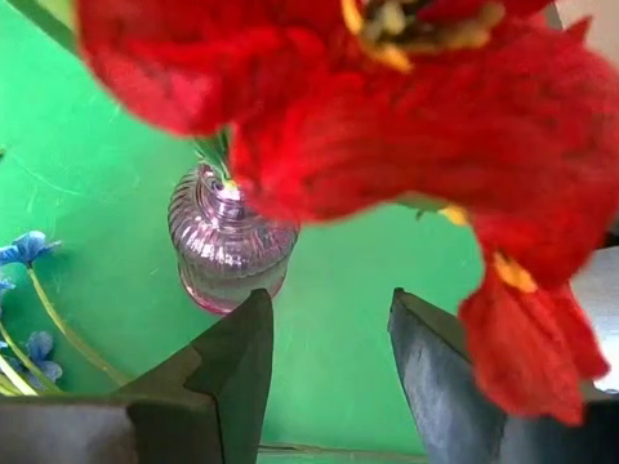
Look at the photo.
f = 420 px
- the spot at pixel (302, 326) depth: 25.6 cm
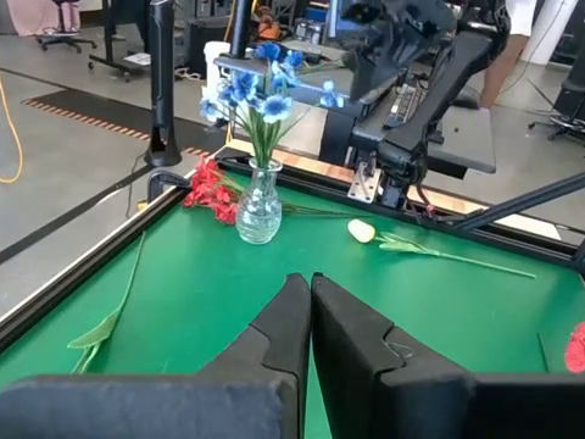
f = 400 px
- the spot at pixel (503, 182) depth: 335.5 cm
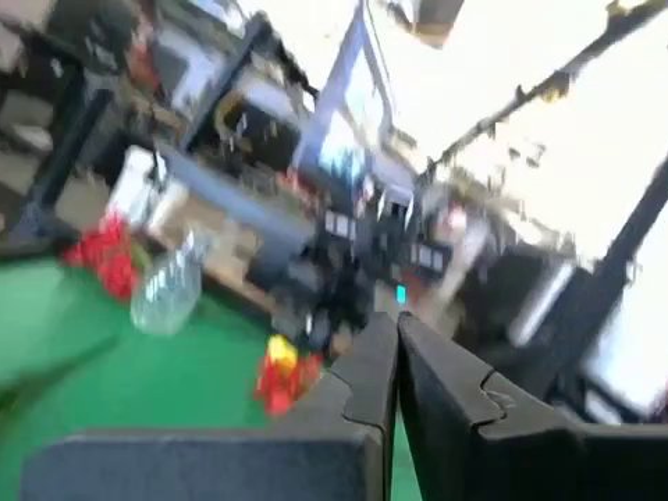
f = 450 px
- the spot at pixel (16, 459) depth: 30.6 cm
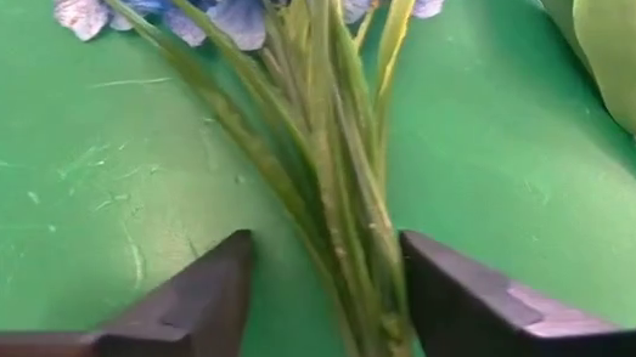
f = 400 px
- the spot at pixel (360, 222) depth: 9.8 cm
